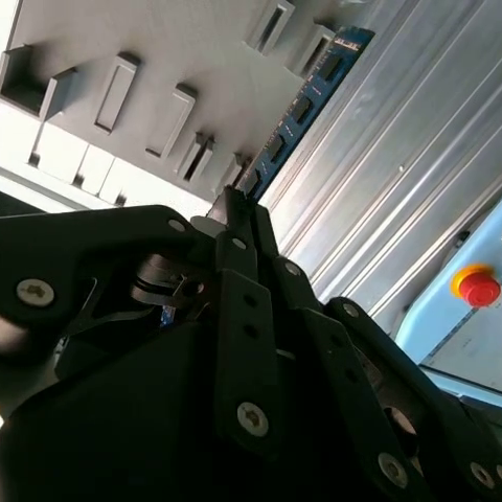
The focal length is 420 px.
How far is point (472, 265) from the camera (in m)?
0.350
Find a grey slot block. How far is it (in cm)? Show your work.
Pixel: (122, 72)
Edge pixels: (100, 128), (130, 54)
Size in pixels = sqrt((130 - 100)^2 + (128 - 54)^2) = 80 px
Real size: about 5.8 cm
Depth = focal length * real size / size in pixels = 420 * 5.8 / 80 = 30.4 cm
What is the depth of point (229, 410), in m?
0.066
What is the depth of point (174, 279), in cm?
11.2
